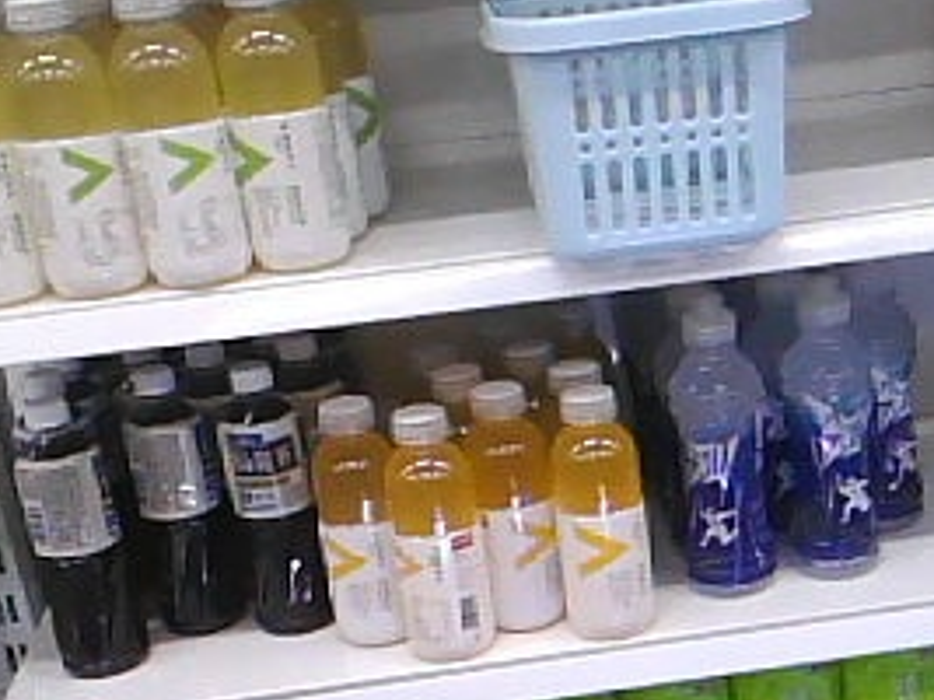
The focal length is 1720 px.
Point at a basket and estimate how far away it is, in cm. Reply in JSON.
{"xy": [648, 131], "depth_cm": 105.5}
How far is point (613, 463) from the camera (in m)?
1.219
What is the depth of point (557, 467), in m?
1.228
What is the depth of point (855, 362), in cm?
127.6
